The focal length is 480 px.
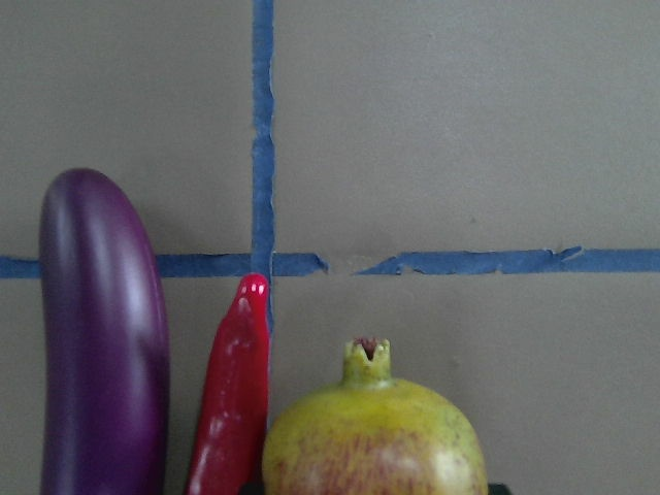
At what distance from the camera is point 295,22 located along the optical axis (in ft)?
0.745

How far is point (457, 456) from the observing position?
13.7cm

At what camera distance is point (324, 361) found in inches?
7.87

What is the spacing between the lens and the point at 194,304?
0.670ft

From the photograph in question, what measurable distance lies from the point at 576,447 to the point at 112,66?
264 millimetres

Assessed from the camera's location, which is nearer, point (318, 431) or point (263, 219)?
point (318, 431)

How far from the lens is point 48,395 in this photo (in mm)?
167

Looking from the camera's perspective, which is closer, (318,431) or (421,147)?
(318,431)

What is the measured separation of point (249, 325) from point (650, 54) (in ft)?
0.729

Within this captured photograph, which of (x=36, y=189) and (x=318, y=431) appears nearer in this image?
(x=318, y=431)

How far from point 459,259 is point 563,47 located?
114 millimetres

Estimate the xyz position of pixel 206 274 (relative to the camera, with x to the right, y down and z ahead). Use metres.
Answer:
(-0.054, 0.013, 0.206)

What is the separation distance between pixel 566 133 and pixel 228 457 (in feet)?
0.646

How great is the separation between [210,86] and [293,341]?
12.4 centimetres

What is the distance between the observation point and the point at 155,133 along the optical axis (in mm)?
218

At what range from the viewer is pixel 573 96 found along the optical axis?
0.721ft

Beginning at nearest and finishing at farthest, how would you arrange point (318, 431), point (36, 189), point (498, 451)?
1. point (318, 431)
2. point (498, 451)
3. point (36, 189)

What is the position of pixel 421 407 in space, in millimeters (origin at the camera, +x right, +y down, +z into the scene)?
(28, 50, 146)

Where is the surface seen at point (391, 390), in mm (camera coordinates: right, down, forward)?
(20, 46, 152)

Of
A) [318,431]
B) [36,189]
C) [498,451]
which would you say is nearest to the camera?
[318,431]

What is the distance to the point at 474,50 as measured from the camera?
22.4 centimetres

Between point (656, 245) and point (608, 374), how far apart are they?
6.0cm

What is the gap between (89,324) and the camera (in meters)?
0.167
